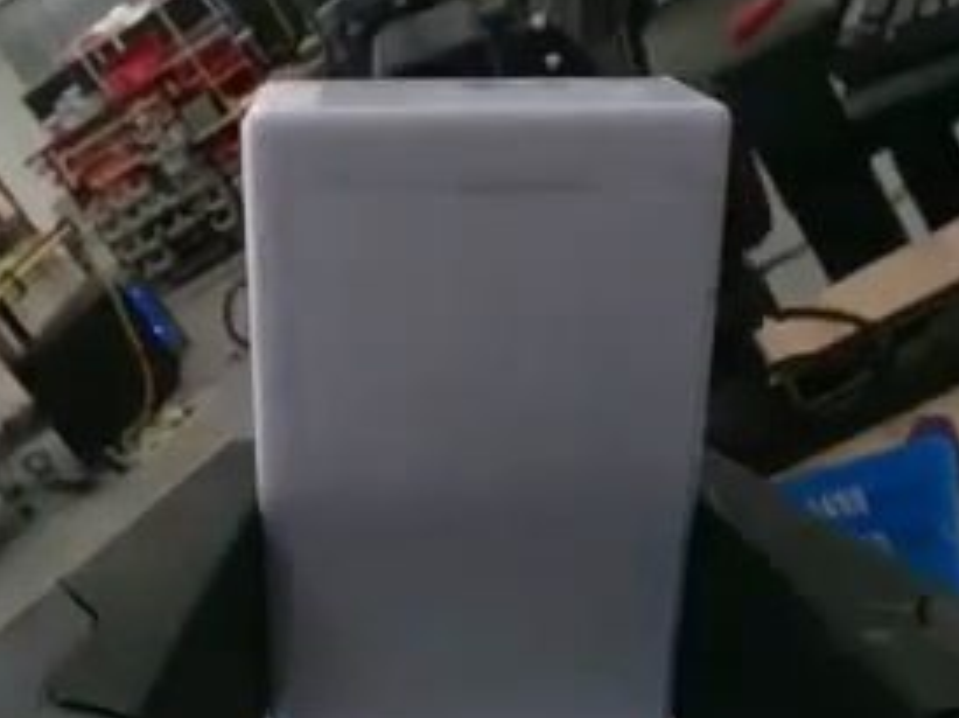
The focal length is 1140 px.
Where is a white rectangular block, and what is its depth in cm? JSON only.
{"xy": [484, 215], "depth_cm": 8.1}
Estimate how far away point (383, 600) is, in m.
0.090
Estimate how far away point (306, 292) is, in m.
0.083
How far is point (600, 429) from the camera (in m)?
0.085
